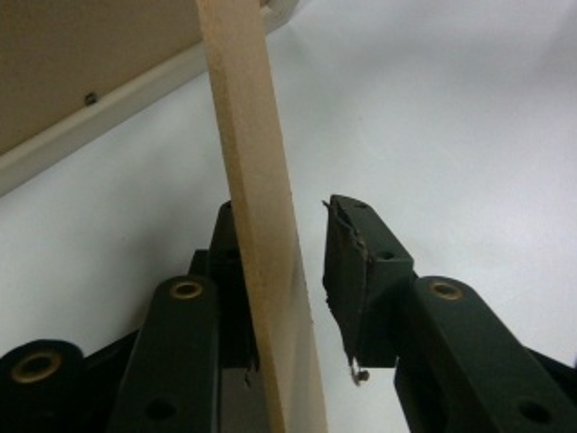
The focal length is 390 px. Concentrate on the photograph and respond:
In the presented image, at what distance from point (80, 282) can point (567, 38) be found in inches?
11.35

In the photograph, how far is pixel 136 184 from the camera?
163mm

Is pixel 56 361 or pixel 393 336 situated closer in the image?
pixel 56 361

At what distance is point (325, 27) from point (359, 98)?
0.055 meters

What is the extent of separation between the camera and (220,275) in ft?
0.260

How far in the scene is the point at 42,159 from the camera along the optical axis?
15.5cm

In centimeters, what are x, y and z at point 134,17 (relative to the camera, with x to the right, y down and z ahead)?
(-5.7, -7.3, 13.9)

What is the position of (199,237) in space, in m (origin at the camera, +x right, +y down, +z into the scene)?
(-0.036, 0.008, 0.155)

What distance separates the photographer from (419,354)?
0.070 meters

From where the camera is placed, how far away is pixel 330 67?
0.210 meters

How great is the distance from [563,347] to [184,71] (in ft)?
0.630

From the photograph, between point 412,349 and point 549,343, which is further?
point 549,343

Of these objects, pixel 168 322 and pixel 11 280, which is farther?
pixel 11 280

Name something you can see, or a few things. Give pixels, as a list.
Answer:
- stand (256, 217)

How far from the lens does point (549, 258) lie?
16.9 cm

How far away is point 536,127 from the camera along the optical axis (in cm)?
20.4

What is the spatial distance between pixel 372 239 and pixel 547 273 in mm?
120

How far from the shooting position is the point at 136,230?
15.3cm
